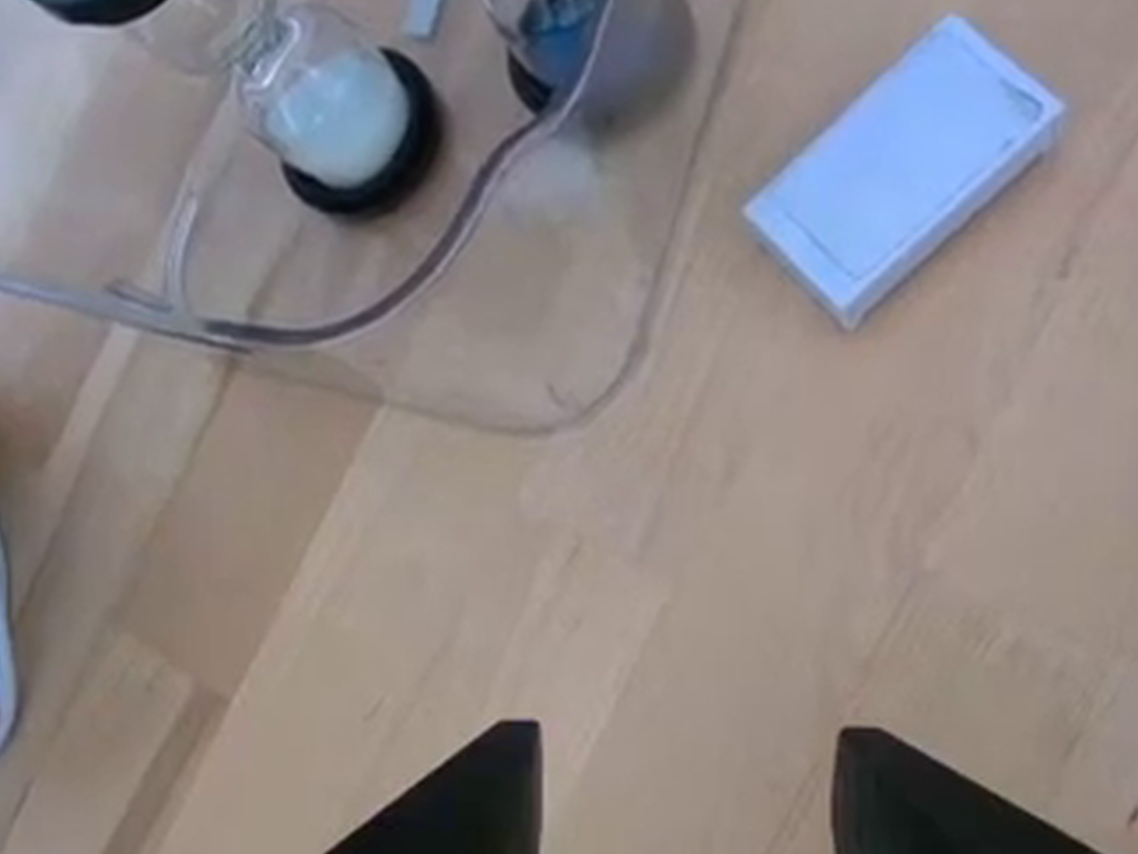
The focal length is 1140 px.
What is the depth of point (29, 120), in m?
0.352
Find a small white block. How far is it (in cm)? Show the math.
Pixel: (954, 124)
Edges: (792, 272), (1018, 63)
Size in pixels = sqrt((1018 - 792)^2 + (272 - 63)^2) = 308 px
Real size: about 6.4 cm
Distance = focal length * real size / size in pixels = 1140 * 6.4 / 308 = 23.7 cm
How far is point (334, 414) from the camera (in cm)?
30.1
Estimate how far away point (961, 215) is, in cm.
24.5
